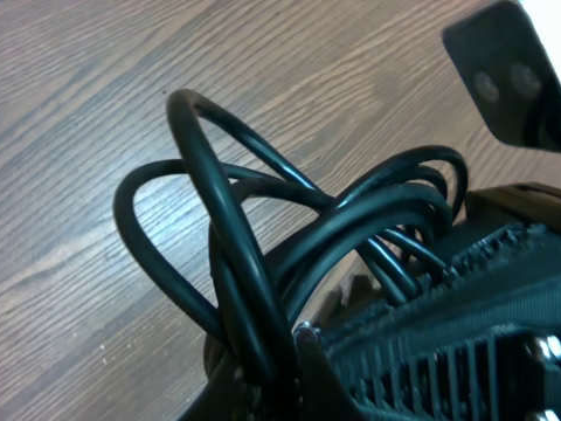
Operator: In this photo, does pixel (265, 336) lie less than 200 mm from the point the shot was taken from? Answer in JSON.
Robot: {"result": true}
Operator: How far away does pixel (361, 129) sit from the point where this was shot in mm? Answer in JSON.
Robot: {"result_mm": 402}
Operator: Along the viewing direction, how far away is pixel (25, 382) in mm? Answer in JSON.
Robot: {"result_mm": 279}
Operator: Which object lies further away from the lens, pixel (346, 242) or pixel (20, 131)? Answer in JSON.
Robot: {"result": "pixel (20, 131)"}
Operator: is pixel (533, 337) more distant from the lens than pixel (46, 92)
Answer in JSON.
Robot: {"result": false}
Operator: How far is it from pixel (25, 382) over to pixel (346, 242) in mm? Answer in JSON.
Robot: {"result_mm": 301}
